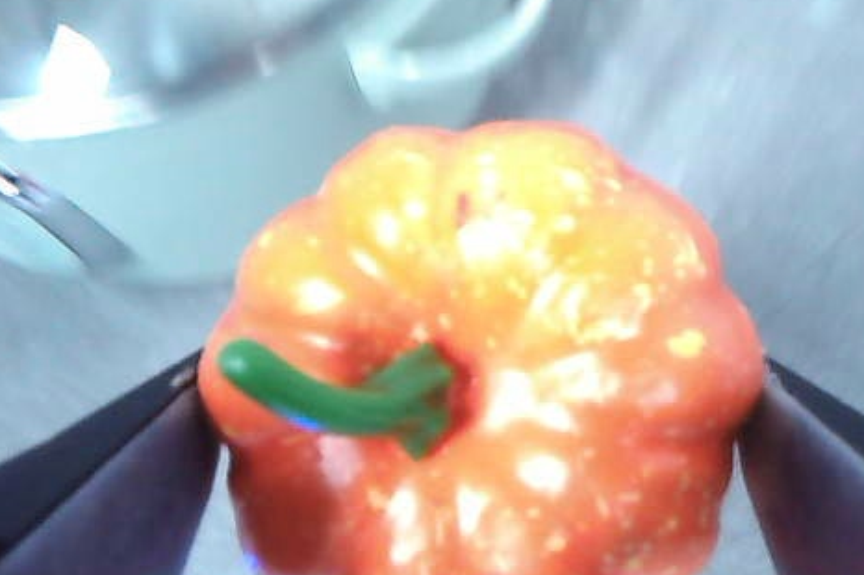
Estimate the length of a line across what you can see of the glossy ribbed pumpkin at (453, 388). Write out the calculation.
True span ≈ 7.3 cm
Opposite edges: (201, 388), (761, 388)
Apparent span = 761 - 201 = 560 px
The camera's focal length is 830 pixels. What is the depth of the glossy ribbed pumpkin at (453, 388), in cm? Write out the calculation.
Depth = focal length × true span / apparent span = 830 × 7.3 / 560 = 10.8 cm
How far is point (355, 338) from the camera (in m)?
0.106
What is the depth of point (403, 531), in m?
0.099
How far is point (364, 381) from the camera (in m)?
0.103
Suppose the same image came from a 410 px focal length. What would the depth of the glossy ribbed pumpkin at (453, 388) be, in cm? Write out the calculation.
Depth = focal length × true span / apparent span = 410 × 7.3 / 560 = 5.3 cm
